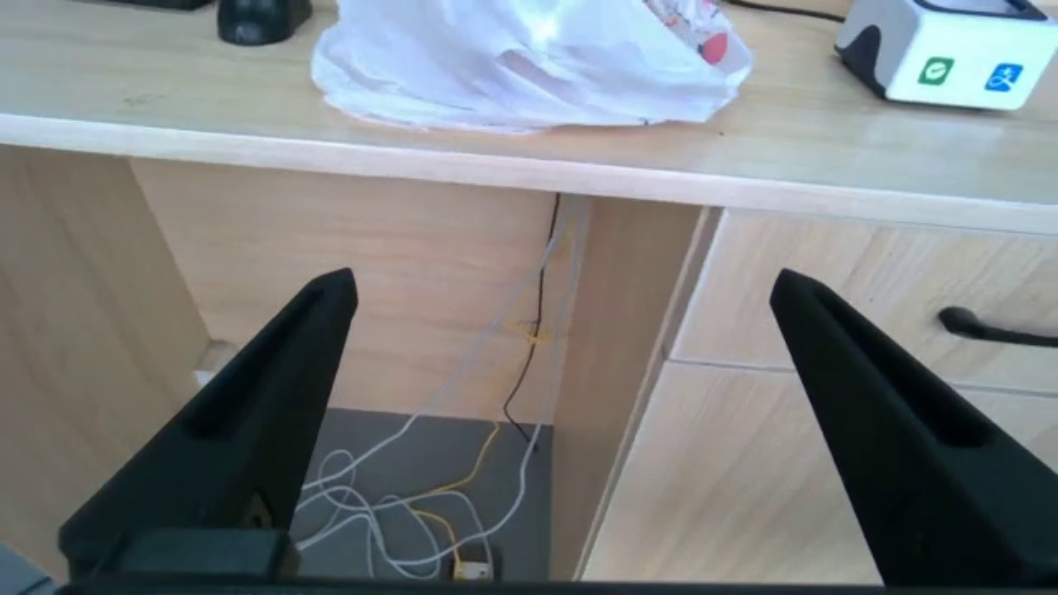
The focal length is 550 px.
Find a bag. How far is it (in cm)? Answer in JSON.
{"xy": [471, 65], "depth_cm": 28.5}
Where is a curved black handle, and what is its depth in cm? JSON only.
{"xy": [961, 321], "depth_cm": 33.6}
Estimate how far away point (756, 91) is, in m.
0.375
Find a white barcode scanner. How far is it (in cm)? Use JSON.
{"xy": [949, 52], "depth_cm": 35.5}
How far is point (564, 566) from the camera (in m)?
0.822
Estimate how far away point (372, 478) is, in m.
1.129
